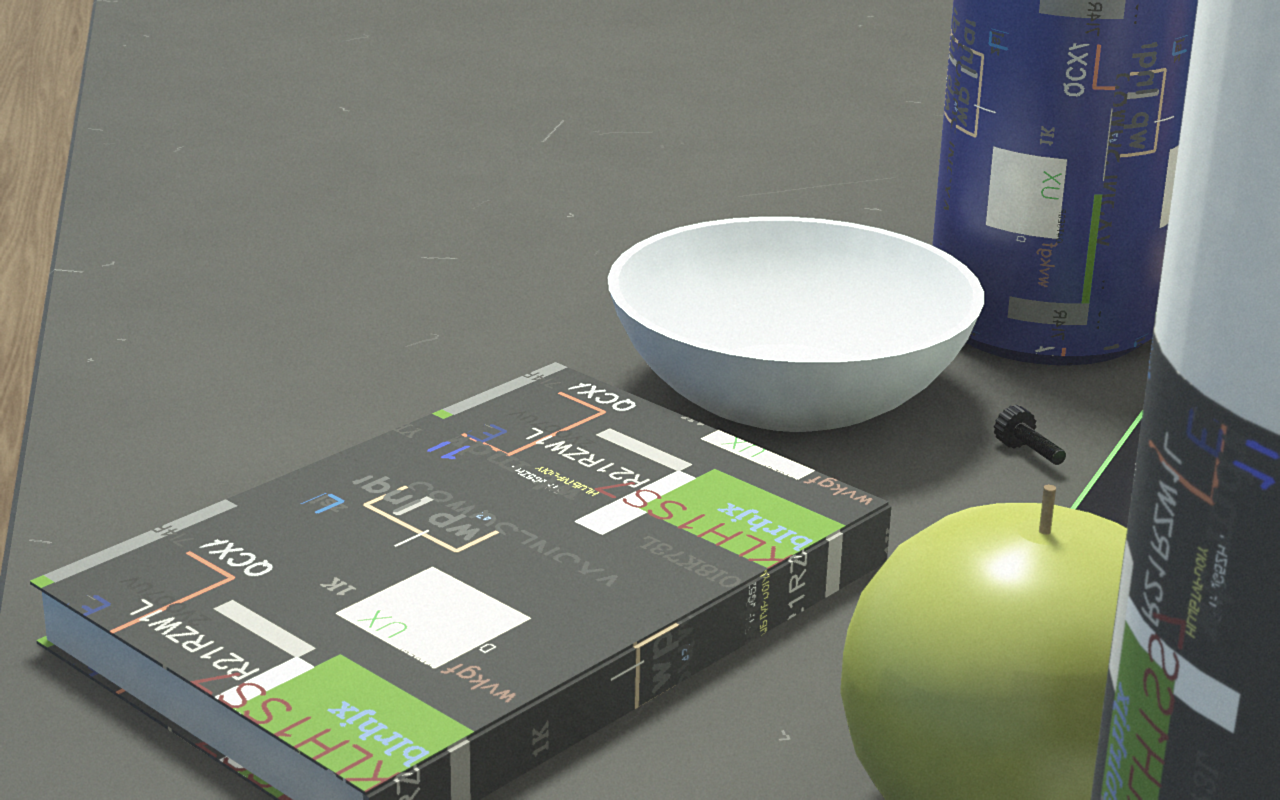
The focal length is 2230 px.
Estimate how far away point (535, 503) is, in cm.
57.6
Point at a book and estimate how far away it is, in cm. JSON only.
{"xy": [459, 591], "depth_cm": 53.5}
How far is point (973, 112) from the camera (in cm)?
68.1
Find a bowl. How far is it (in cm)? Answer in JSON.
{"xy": [794, 314], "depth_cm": 70.9}
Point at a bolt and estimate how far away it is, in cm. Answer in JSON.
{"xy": [1023, 432], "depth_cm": 64.4}
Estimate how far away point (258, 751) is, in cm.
49.0
